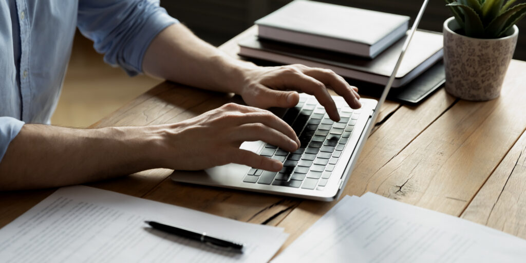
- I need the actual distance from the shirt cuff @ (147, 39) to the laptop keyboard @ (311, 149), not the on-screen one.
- 0.48 metres
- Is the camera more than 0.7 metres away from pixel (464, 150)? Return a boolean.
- true
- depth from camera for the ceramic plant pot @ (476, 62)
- 1.40 metres
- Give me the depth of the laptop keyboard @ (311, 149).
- 1.26 metres
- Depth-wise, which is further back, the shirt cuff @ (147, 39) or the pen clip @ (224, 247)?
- the shirt cuff
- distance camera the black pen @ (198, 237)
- 1.08 metres
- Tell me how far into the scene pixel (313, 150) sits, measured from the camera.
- 1.25 metres
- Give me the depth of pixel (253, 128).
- 1.21 metres
